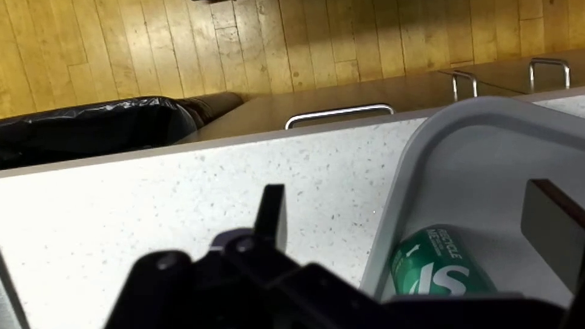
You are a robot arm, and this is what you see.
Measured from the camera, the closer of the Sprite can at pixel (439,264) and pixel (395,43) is the Sprite can at pixel (439,264).
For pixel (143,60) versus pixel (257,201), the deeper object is pixel (143,60).
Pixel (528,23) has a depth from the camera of 113 centimetres.
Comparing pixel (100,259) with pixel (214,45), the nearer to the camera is pixel (100,259).
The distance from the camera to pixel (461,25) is 114 centimetres.
